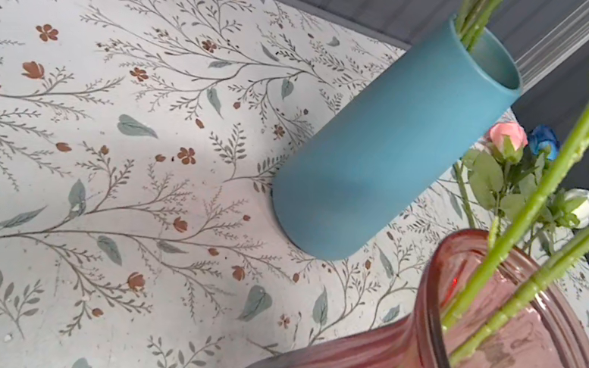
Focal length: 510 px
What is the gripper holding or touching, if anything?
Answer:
No gripper is clearly visible, so can't tell
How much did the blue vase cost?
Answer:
The photo can't tell us what the blue vase cost.
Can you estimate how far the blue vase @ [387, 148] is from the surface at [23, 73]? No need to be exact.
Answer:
0.27 m
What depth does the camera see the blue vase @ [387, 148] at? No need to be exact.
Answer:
0.36 m
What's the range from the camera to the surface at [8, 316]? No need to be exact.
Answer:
0.31 m
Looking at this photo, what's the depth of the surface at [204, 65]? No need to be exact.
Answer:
0.49 m
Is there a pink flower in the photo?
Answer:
Yes, there is a pink flower on the right side.
